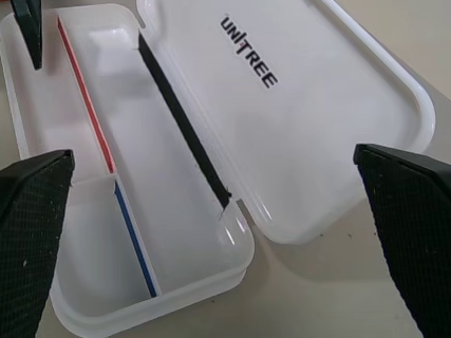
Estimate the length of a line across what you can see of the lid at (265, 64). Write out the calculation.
Actual size ≈ 9.7 cm
Edge pixels: (196, 132), (332, 0)
Apparent size = sqrt((332 - 196)^2 + (132 - 0)^2) = 190 px
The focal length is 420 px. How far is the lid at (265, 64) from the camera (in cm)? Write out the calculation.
Distance from the camera = focal length * actual size / apparent size = 420 * 9.7 / 190 = 21.4 cm
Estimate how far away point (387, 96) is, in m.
0.158
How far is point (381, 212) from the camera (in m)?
0.091
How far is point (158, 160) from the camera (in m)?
0.231
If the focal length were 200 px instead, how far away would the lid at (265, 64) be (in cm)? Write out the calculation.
Distance from the camera = focal length * actual size / apparent size = 200 * 9.7 / 190 = 10.2 cm
